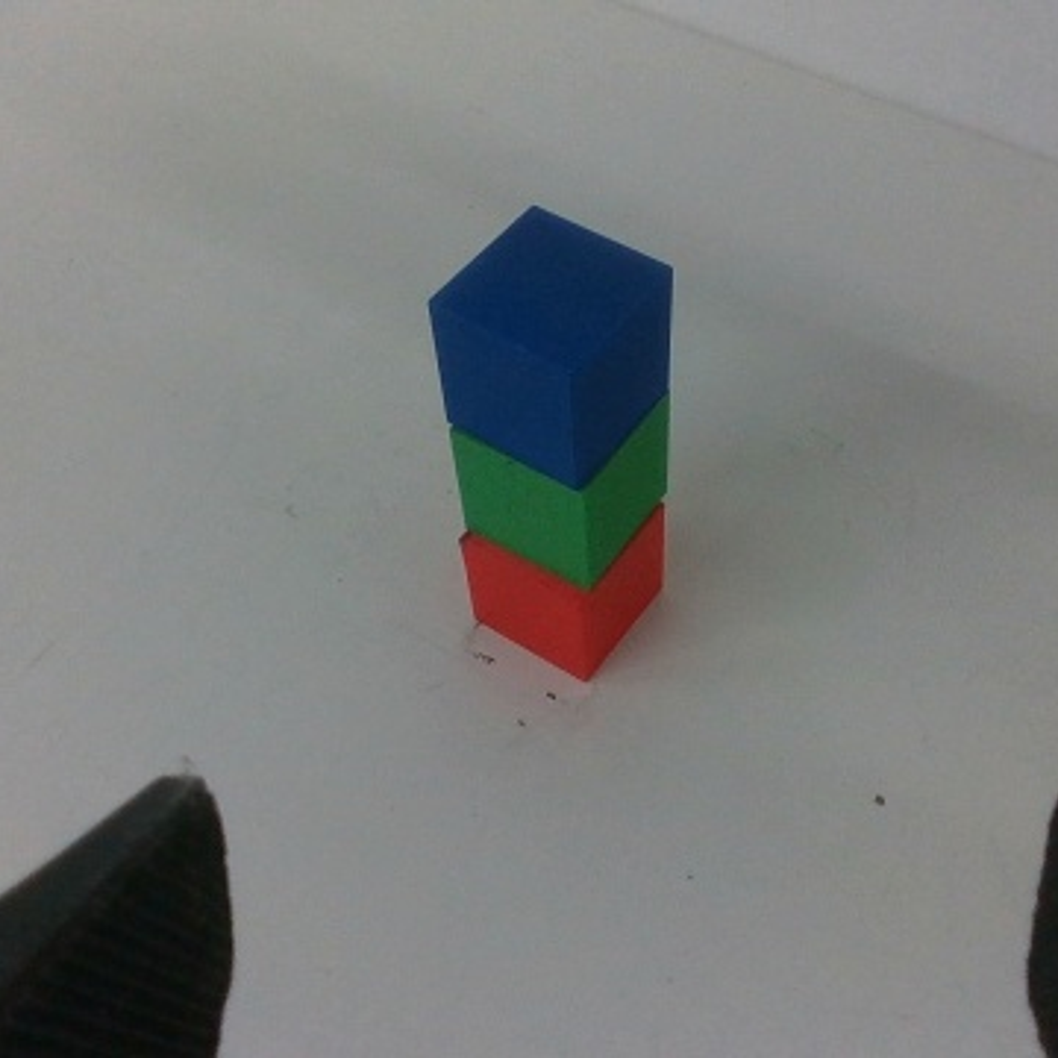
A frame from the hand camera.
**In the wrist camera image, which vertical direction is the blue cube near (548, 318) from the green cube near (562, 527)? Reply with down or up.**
up

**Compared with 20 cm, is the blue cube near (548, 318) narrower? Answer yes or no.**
yes

